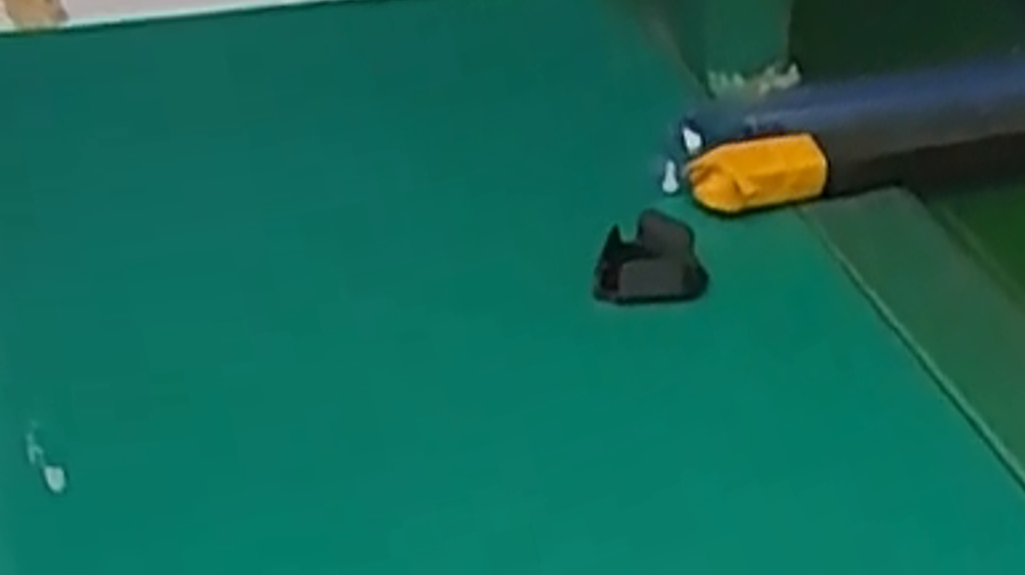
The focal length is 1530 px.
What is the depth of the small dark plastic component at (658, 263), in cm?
55.3
